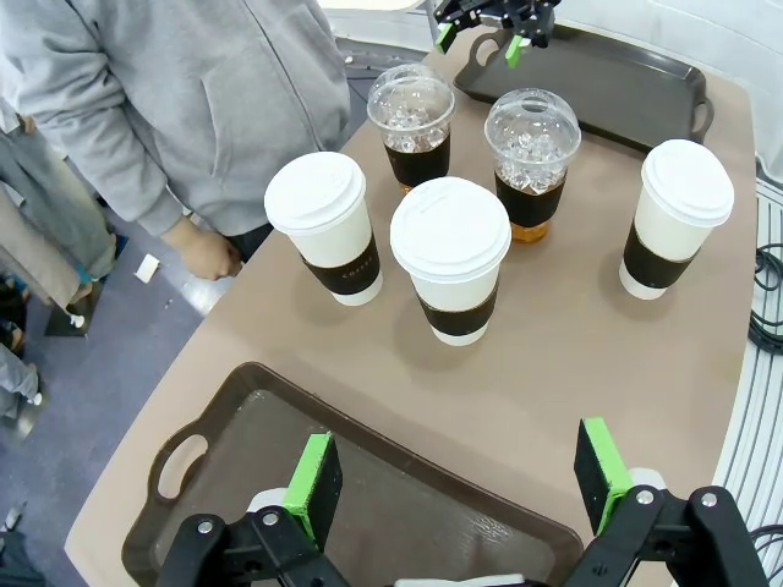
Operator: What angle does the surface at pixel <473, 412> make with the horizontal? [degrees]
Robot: 0
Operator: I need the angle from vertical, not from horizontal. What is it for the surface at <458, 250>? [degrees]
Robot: 79
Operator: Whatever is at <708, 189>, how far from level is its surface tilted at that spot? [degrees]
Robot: 6
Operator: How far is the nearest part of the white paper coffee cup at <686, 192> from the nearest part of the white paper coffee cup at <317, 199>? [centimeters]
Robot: 23
